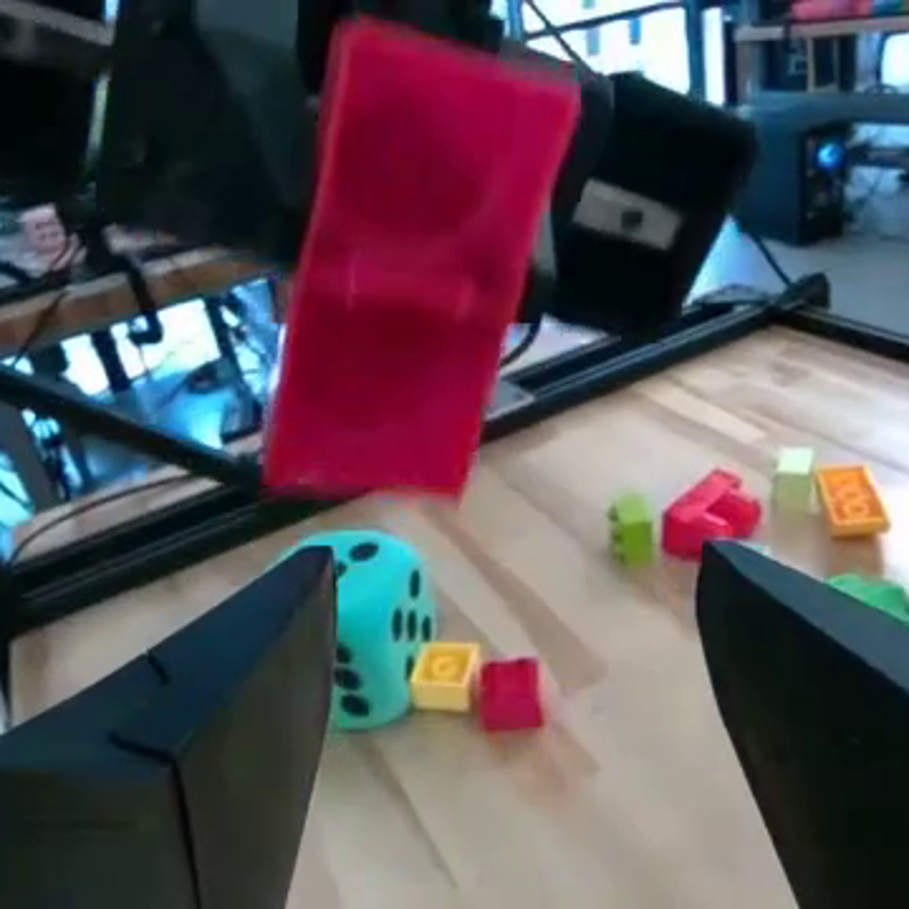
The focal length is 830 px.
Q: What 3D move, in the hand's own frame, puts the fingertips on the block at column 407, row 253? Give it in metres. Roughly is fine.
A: 0.02 m to the left, 0.04 m up and 0.01 m forward
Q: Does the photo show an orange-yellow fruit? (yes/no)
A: no
